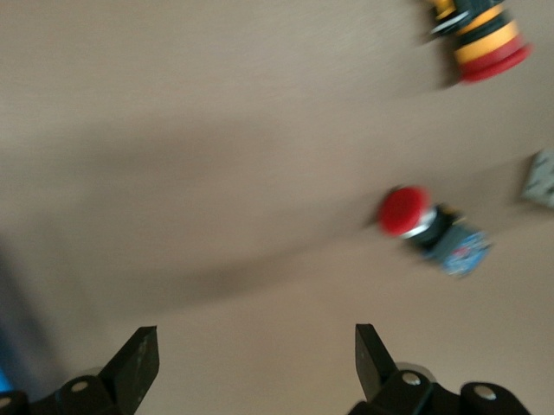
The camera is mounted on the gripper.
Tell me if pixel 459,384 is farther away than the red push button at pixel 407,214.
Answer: yes
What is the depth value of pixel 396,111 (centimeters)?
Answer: 23.2
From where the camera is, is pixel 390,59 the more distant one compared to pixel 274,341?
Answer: no
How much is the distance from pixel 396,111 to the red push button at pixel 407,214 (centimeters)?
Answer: 7.2
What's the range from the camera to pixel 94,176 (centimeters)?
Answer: 21.7
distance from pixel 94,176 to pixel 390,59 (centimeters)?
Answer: 20.9
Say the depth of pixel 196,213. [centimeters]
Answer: 23.5
